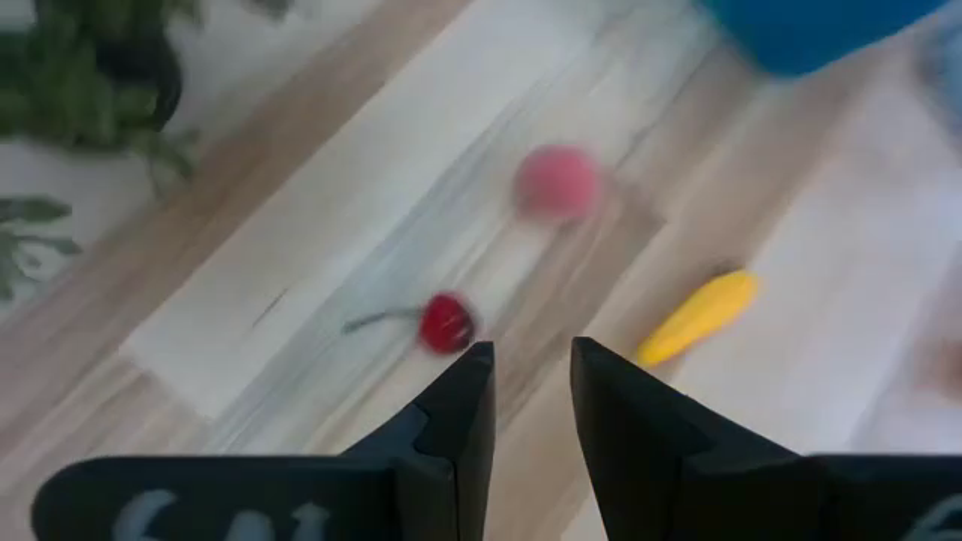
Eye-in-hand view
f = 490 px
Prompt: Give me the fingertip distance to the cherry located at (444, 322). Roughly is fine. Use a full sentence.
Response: Right now, the cherry located at (444, 322) is 9 cm from the gripper tips.

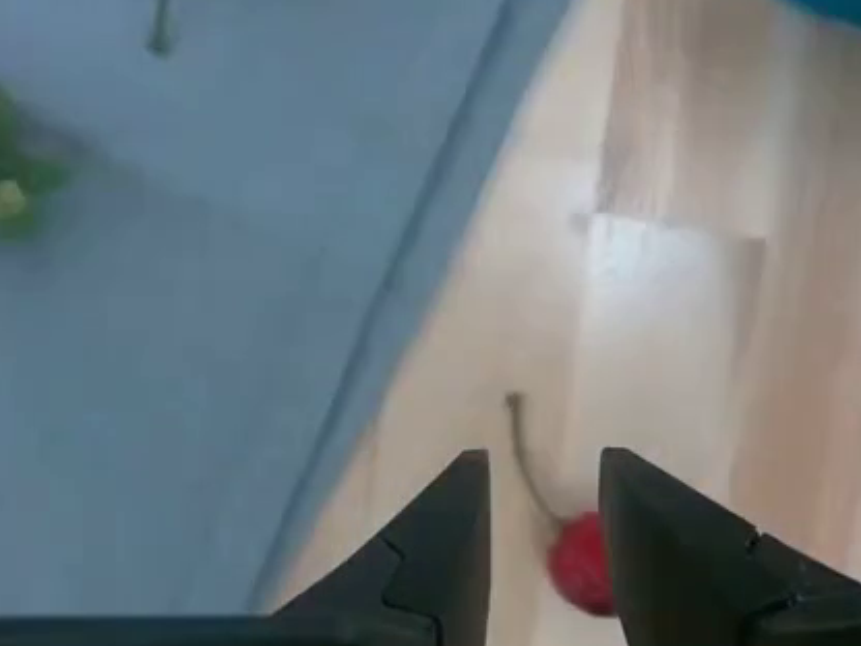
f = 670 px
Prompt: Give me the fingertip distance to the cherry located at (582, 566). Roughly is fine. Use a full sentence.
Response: Right now, the cherry located at (582, 566) is 6 cm from the gripper tips.

